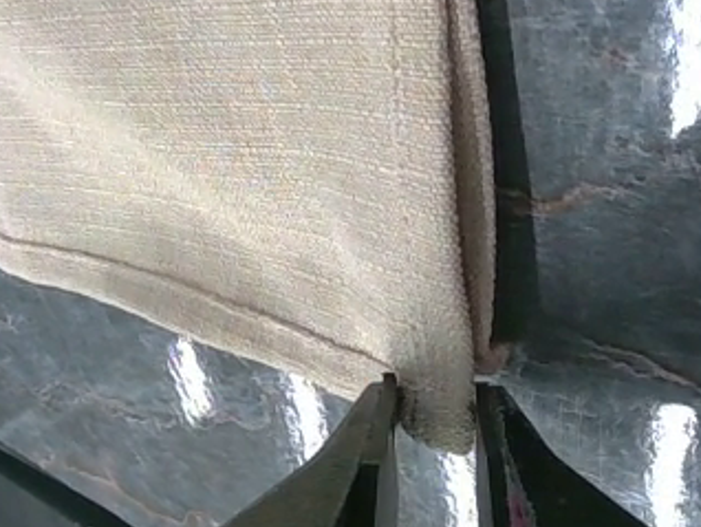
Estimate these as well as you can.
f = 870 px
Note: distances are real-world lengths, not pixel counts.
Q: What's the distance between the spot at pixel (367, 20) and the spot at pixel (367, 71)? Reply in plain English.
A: The distance of the spot at pixel (367, 20) from the spot at pixel (367, 71) is about 0.3 in.
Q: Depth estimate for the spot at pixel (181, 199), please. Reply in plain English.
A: From where the picture was taken, the spot at pixel (181, 199) is about 7.4 in away.
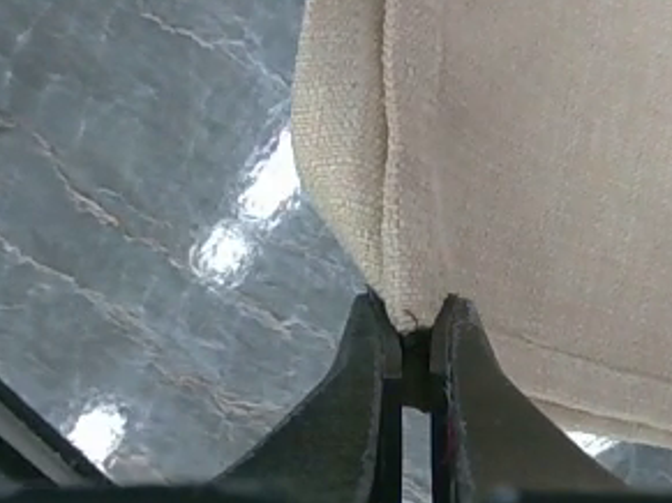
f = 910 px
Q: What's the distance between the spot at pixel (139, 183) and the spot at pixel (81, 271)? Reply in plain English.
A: The distance of the spot at pixel (139, 183) from the spot at pixel (81, 271) is about 1.3 in.
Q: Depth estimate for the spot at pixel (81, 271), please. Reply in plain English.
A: From where the picture was taken, the spot at pixel (81, 271) is about 10.7 in away.
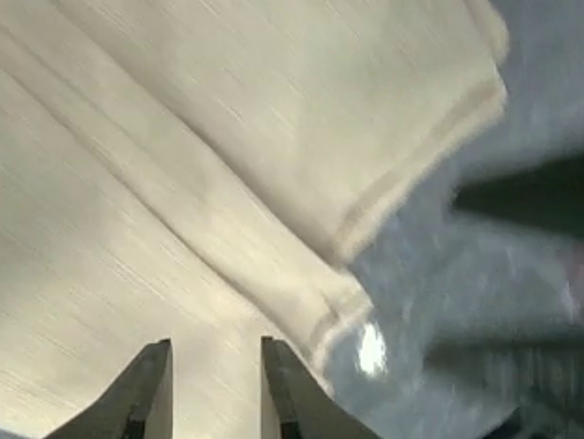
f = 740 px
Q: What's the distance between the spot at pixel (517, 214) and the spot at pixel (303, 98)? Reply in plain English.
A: The distance of the spot at pixel (517, 214) from the spot at pixel (303, 98) is about 2.7 in.
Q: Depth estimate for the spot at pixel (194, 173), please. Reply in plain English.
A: From where the picture was taken, the spot at pixel (194, 173) is about 7.7 in away.
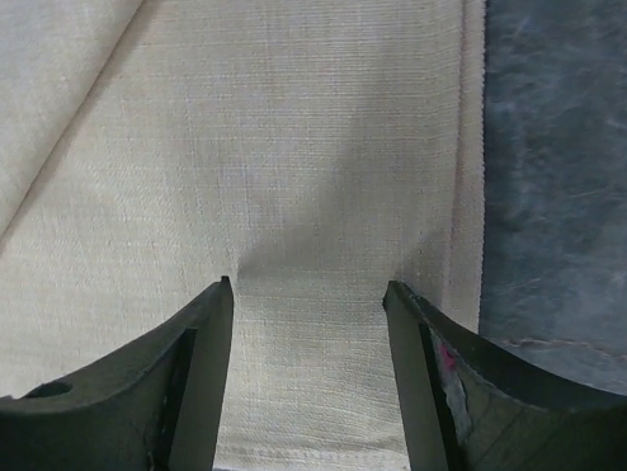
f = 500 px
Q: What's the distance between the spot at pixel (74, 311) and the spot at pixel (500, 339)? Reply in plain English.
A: The distance of the spot at pixel (74, 311) from the spot at pixel (500, 339) is about 5.8 in.
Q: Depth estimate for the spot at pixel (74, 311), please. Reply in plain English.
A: From where the picture was taken, the spot at pixel (74, 311) is about 7.1 in away.
